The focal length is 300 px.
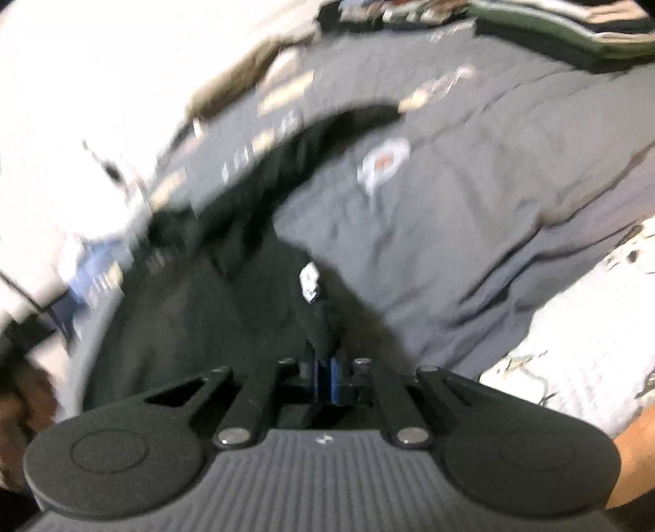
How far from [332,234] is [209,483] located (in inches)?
9.63

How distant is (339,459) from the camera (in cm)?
5.4

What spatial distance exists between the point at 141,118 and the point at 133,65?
0.373 metres

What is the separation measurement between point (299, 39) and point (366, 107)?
4.917 ft

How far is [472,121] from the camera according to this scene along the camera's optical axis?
251 mm

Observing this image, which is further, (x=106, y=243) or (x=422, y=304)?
(x=106, y=243)

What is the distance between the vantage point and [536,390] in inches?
4.94

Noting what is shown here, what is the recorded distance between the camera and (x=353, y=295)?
0.221m

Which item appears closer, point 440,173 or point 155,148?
point 440,173

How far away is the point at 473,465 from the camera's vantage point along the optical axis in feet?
0.154

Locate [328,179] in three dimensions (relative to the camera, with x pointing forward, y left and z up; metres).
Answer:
(0.338, -0.006, 0.109)

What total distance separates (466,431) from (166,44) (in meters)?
2.067

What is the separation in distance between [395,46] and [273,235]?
2.070 ft

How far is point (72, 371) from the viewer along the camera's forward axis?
532 millimetres

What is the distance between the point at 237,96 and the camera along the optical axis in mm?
1267

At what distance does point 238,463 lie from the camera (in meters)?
0.051

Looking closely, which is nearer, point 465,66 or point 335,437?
point 335,437

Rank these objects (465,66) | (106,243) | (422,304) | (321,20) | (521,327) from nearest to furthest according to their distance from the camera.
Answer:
(521,327), (422,304), (465,66), (106,243), (321,20)

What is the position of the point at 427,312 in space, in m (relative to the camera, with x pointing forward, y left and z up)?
(0.186, -0.066, -0.024)

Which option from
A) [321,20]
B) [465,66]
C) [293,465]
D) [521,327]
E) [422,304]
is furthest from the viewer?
[321,20]

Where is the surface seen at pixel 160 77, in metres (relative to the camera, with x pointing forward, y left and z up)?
(1.354, 0.986, 1.186)

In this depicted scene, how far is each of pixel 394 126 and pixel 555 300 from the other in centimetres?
27.3

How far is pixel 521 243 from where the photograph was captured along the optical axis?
0.167 meters
